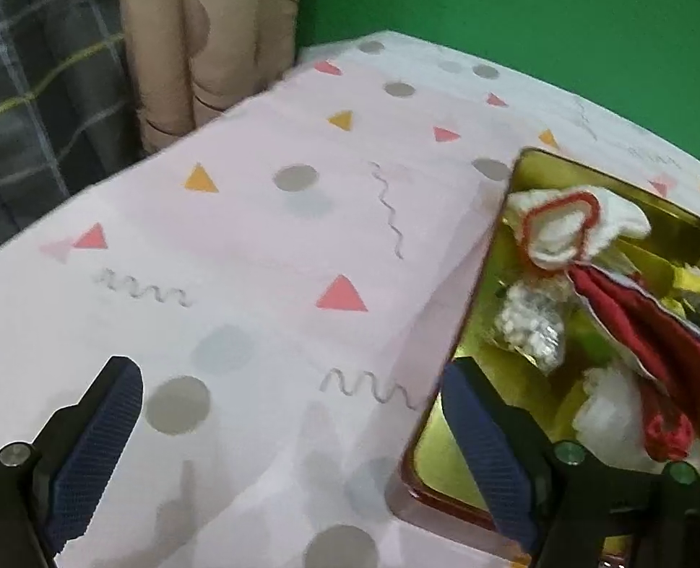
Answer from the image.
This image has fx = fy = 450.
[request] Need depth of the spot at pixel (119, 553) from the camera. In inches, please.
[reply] 5.9 in
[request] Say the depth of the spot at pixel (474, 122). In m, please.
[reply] 0.377 m
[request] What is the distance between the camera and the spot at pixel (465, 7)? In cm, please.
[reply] 45.0 cm
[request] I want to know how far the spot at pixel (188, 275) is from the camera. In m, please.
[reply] 0.250 m
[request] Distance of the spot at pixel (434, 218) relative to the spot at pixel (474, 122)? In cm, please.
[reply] 14.5 cm
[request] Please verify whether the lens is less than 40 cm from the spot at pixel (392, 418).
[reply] yes
